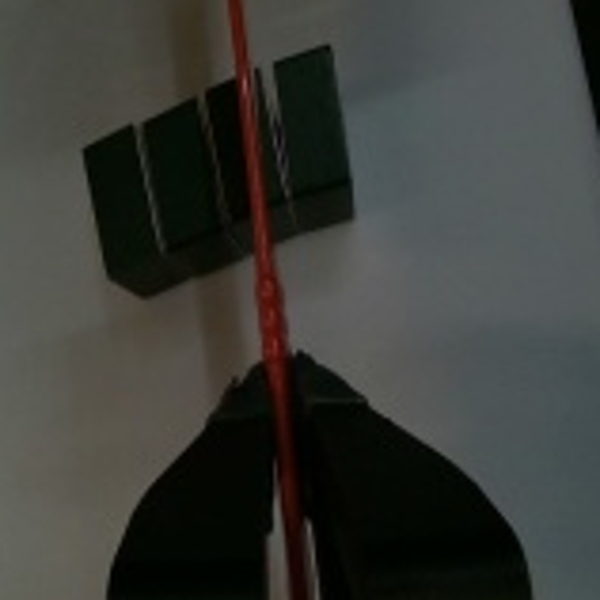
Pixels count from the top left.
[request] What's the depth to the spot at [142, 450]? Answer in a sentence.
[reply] The spot at [142, 450] is at a depth of 8.9in.
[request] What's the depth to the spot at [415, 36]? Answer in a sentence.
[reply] The spot at [415, 36] is at a depth of 9.3in.
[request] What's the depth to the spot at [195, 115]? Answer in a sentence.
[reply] The spot at [195, 115] is at a depth of 7.8in.
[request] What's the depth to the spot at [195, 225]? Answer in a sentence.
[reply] The spot at [195, 225] is at a depth of 7.6in.
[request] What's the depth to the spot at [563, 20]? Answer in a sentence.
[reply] The spot at [563, 20] is at a depth of 9.2in.
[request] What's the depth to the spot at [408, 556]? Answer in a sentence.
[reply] The spot at [408, 556] is at a depth of 2.9in.
